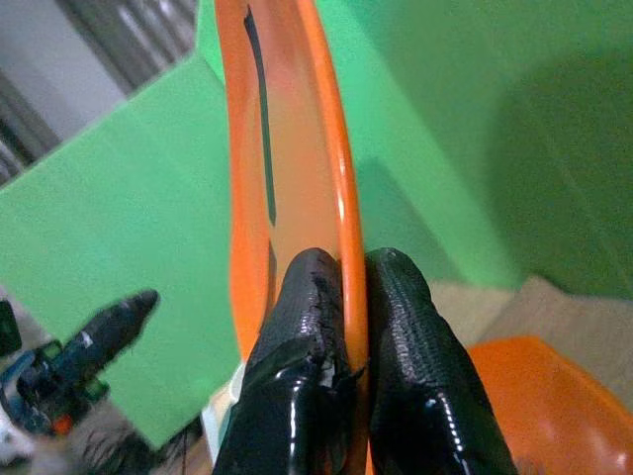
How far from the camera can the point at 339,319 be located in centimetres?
6.7

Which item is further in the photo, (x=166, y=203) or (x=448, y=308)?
(x=166, y=203)

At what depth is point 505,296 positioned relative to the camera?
15.37 inches

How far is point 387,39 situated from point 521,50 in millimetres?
107

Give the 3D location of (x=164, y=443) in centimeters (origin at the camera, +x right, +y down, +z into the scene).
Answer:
(-26.3, 36.5, 69.1)

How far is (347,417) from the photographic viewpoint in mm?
61

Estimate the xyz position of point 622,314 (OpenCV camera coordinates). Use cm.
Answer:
(22.5, 5.9, 29.1)

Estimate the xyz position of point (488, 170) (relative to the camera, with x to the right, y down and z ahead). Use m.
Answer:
(0.135, -0.050, 0.313)

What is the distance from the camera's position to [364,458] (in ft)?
0.21

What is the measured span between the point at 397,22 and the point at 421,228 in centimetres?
23.1

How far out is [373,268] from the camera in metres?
0.08

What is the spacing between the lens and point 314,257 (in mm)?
81

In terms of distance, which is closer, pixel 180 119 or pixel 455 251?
pixel 455 251

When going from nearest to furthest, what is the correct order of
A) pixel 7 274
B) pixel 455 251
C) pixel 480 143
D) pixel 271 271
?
pixel 271 271 < pixel 480 143 < pixel 455 251 < pixel 7 274

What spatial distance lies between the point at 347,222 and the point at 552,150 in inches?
9.52

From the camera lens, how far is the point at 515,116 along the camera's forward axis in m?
0.26

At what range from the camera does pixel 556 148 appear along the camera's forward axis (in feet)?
0.83

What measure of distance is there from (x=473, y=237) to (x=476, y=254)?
0.03 metres

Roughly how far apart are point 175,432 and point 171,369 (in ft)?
0.39

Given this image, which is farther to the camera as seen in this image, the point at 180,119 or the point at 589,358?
the point at 180,119

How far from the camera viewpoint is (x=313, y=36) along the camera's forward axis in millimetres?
78

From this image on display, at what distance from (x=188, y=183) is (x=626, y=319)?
0.59 metres

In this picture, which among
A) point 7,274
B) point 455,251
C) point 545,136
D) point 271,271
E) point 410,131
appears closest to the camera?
point 271,271
